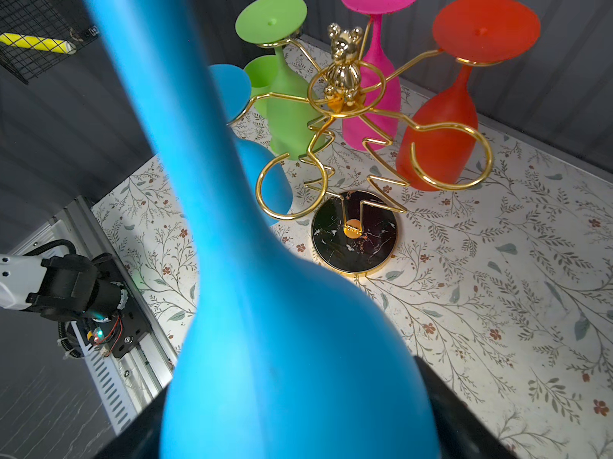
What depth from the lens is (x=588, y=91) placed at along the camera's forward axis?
41.0 centimetres

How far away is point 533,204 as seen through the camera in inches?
17.41

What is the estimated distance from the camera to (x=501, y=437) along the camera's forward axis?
13.08 inches

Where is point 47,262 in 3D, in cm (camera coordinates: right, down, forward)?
(-37.4, 4.4, 37.5)

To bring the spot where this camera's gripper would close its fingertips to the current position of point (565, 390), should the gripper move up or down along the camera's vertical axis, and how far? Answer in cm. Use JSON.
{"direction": "down", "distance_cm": 14.9}

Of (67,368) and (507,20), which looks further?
(67,368)

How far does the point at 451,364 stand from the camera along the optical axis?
1.220 feet

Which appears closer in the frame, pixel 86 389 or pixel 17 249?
pixel 86 389

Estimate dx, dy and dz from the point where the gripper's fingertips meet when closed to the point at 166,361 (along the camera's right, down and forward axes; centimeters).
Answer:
(-23.7, 16.2, 34.8)

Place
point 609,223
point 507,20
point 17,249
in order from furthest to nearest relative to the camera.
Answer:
point 17,249, point 609,223, point 507,20

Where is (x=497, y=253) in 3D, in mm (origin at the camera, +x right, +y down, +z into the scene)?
(313, 36, 422)

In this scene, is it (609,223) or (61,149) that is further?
(61,149)

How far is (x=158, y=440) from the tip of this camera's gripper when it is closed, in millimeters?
49

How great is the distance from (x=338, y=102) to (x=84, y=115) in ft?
2.05

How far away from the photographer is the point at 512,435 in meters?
0.33

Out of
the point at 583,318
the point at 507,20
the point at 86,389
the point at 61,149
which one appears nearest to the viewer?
the point at 507,20

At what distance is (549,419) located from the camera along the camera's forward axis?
33.1 centimetres

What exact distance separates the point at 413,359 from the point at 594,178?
610 mm

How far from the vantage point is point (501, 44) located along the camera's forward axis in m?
0.19

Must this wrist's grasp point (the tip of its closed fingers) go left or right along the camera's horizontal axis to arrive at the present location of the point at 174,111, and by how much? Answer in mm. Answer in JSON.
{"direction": "left", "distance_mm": 21}

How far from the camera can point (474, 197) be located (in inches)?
18.32

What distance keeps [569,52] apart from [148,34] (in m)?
0.61

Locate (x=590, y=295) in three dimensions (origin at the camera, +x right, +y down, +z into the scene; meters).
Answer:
(0.416, 0.091, 0.376)

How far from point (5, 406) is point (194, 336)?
69.4 cm

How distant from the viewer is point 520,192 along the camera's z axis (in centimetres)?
45.5

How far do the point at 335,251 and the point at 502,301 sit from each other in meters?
0.26

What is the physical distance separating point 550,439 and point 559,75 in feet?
1.67
